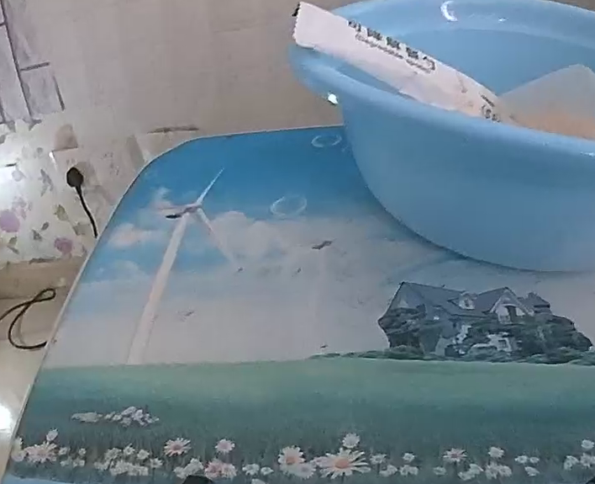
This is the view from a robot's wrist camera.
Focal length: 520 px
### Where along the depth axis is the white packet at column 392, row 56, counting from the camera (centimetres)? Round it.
24 cm.

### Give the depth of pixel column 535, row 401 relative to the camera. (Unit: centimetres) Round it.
18 cm.

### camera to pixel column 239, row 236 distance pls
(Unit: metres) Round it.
0.30 m.

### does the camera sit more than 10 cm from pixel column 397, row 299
Yes.

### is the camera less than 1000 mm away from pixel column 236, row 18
Yes.

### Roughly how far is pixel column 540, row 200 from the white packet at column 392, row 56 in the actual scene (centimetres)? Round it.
10 cm.

